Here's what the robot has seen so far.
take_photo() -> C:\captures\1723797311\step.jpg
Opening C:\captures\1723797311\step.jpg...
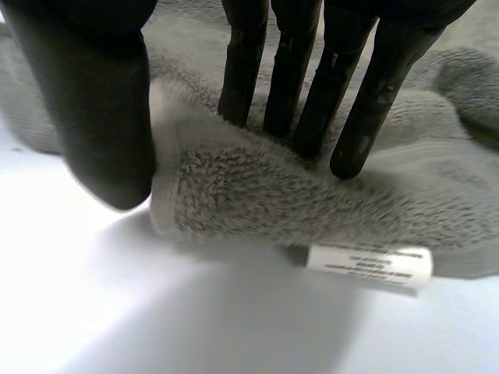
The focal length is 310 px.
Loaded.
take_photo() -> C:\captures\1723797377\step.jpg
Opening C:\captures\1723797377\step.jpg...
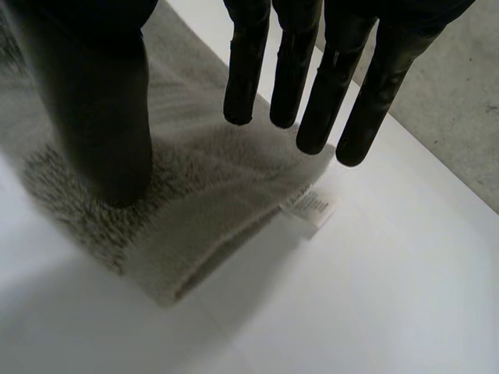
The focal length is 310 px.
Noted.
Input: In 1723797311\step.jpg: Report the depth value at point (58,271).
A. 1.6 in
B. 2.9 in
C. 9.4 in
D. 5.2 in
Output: C.
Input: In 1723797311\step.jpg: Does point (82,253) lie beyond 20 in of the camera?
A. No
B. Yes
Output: A.
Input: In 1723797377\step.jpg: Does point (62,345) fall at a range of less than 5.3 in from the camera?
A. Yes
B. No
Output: B.
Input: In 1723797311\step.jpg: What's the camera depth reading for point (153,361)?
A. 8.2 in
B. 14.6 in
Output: A.
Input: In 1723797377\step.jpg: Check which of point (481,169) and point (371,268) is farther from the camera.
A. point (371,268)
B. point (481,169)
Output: B.
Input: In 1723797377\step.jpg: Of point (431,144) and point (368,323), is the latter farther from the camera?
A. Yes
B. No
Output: B.
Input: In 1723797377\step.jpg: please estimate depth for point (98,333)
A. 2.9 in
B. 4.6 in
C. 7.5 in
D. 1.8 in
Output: C.
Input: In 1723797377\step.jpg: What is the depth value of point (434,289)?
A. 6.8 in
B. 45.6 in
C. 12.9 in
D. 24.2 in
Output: C.
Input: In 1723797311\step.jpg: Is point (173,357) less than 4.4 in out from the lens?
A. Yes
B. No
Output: B.
